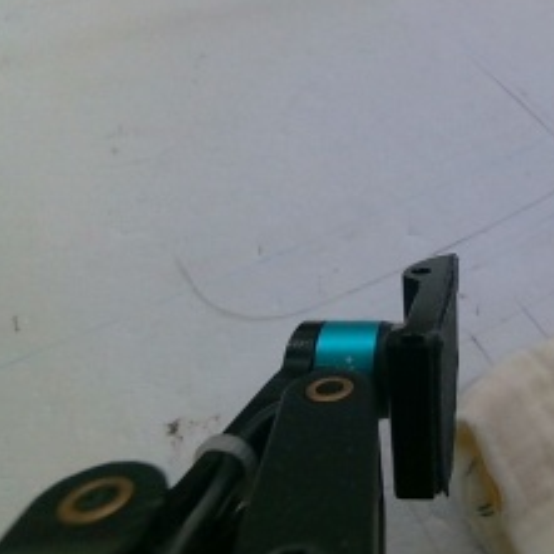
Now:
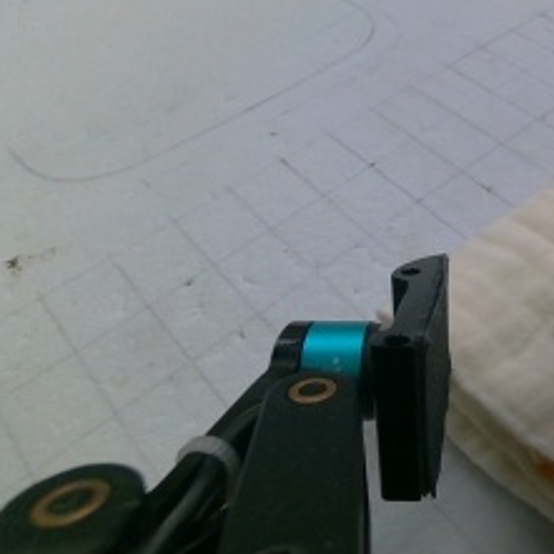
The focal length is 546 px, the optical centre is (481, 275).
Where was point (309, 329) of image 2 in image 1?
on the gripper
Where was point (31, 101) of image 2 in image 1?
[202, 194]
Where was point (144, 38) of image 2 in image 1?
[322, 130]
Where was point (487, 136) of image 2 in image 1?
out of view
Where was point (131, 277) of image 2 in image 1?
hidden
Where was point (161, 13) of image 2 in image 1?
[342, 99]
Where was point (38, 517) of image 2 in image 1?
on the gripper
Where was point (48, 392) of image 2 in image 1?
out of view
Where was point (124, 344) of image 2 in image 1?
out of view
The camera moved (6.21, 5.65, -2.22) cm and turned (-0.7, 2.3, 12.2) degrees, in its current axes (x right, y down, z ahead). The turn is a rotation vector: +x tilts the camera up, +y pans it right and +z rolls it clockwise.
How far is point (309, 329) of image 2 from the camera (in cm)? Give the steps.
Match in image 1: it moves with the camera, so can't triangulate
Estimated depth: about 8.2 cm
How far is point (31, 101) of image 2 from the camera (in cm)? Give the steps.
Match in image 1: (202, 194)
Lens distortion: too large to triangulate
Estimated depth: about 20.1 cm
